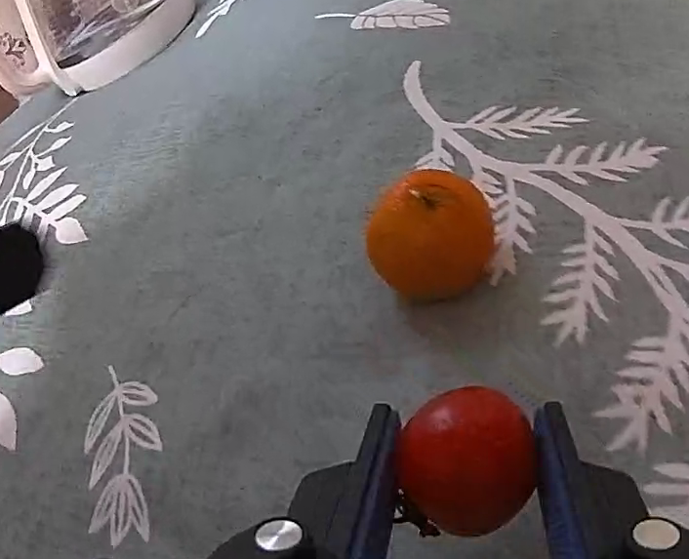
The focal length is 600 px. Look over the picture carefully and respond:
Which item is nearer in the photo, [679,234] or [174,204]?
[679,234]

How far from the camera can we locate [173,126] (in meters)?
0.343

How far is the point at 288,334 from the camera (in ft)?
0.653

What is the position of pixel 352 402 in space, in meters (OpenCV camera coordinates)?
(0.002, 0.035, 0.170)

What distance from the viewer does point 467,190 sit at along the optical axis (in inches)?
6.80

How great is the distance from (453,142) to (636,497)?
0.172 metres

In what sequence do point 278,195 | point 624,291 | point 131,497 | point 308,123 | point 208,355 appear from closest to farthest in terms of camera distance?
point 624,291 < point 131,497 < point 208,355 < point 278,195 < point 308,123

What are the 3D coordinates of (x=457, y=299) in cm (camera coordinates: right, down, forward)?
(3.4, 0.6, 18.0)

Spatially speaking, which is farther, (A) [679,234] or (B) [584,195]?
(B) [584,195]

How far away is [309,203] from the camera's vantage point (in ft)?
0.788

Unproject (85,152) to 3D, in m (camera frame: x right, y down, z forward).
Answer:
(-0.180, -0.083, 0.378)

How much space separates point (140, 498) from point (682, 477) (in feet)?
0.517

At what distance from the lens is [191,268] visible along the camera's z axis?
0.799 feet

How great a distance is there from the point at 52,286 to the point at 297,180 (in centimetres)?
14.2

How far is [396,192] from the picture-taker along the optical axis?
17.6 cm

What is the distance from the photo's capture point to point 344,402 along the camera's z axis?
0.172 m

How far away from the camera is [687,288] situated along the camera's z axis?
149 mm

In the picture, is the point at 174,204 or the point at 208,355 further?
the point at 174,204

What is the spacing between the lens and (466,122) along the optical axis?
23.6 cm

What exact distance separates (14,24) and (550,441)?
0.831 m

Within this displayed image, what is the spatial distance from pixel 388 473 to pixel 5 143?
0.517 meters

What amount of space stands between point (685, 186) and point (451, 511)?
0.448ft

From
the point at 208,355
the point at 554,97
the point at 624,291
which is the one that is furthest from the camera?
the point at 554,97
